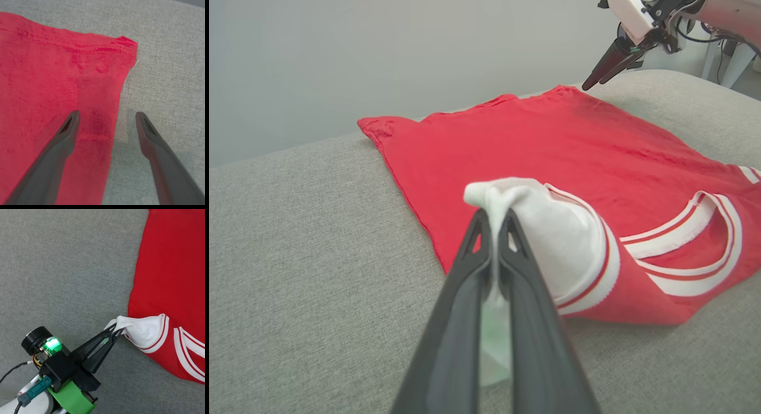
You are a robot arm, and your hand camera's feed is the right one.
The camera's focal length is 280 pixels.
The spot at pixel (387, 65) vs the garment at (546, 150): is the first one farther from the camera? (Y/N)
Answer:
Y.
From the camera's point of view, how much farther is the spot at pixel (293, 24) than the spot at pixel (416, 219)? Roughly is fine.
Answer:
0.19 m.
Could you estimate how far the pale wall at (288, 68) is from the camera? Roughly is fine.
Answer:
0.47 m.
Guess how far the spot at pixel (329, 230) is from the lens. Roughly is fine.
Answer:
0.24 m.
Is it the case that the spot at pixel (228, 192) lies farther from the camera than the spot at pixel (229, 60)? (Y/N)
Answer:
N.
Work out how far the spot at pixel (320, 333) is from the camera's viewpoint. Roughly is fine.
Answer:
0.18 m.
